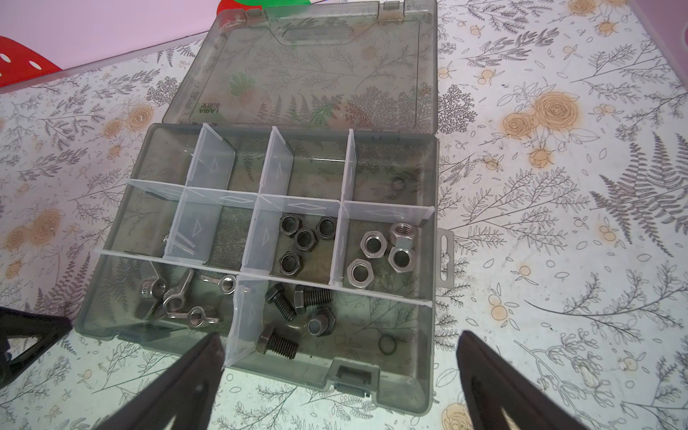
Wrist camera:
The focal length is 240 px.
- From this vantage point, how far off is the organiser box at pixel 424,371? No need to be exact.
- I'd estimate 0.17 m.
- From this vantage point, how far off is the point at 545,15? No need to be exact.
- I'd estimate 0.29 m.
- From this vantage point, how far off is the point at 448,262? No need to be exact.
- I'd estimate 0.21 m.
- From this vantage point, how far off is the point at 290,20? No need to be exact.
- I'd estimate 0.34 m.
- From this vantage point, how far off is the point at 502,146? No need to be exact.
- I'd estimate 0.25 m.
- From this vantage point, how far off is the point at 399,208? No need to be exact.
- I'd estimate 0.19 m.
